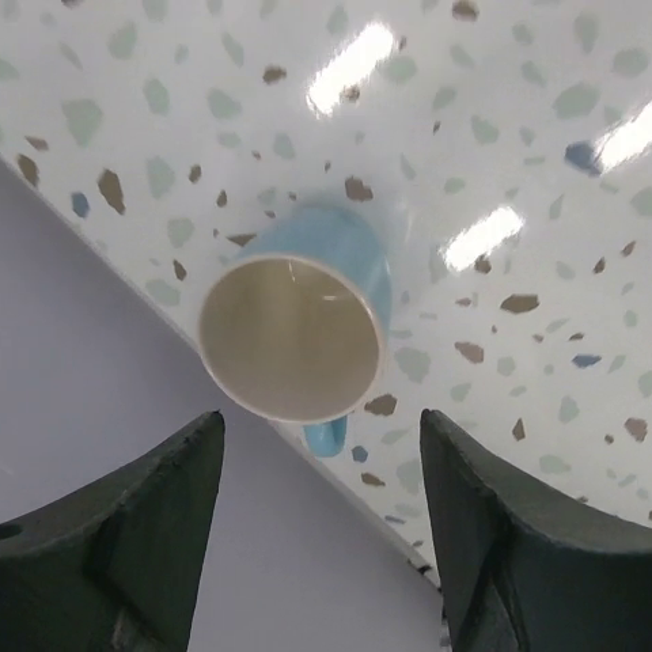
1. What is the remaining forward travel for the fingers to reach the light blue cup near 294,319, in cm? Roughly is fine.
~12 cm
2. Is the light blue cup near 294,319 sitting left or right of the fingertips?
left
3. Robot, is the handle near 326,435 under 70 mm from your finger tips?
no
